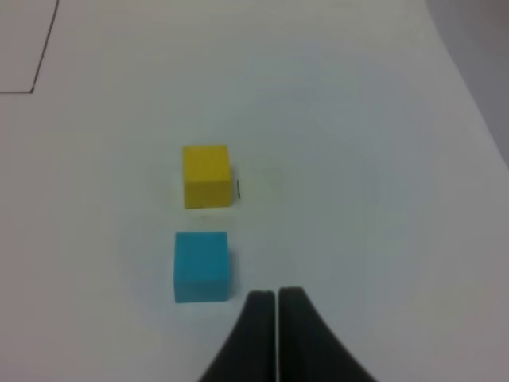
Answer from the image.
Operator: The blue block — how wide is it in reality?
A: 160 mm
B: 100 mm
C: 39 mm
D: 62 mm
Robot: C
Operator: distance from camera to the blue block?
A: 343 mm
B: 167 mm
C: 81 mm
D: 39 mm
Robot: A
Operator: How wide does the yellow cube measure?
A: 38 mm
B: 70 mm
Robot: A
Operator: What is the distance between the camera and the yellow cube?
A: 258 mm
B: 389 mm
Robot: B
